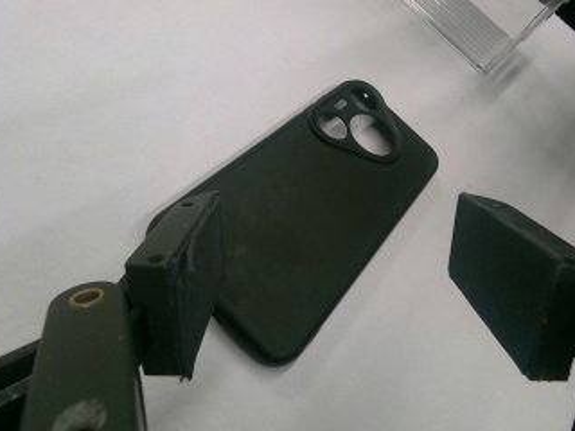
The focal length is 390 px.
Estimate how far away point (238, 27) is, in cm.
23.5
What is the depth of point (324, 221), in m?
0.180
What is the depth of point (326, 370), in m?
0.160
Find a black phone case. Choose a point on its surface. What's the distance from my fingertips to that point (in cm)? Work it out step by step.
Where the fingertips would meet: pixel (333, 222), depth ≈ 11.2 cm
Black phone case: pixel (318, 194), depth ≈ 18.6 cm
Ahead = object depth - fingertip depth = 18.6 - 11.2 = 7.4 cm
Right of the fingertips ≈ 0.0 cm
Down from the fingertips ≈ -1.2 cm
Total distance = √(ahead² + right² + down²) = √(7.4² + 0.0² + (-1.2)²) = 7.5 cm
